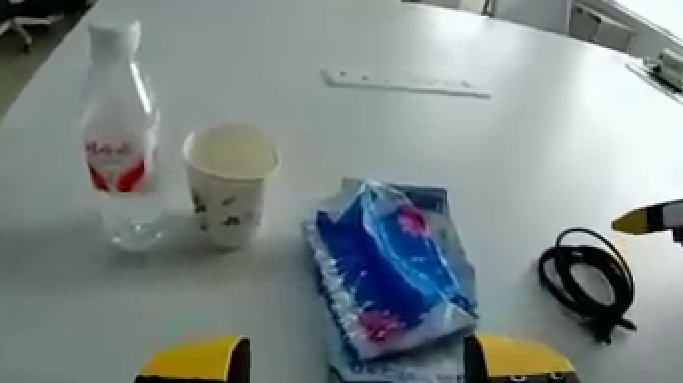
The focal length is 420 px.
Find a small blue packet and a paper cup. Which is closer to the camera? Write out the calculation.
Small blue packet: at (396, 298), depth ≈ 27.5 cm
Paper cup: at (232, 158), depth ≈ 32.0 cm
Compare the depths: 27.5 < 32.0
Closer: small blue packet
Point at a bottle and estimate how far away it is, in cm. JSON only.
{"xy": [120, 118], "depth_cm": 23.2}
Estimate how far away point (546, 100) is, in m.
0.760
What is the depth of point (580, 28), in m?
2.327
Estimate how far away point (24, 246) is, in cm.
25.9
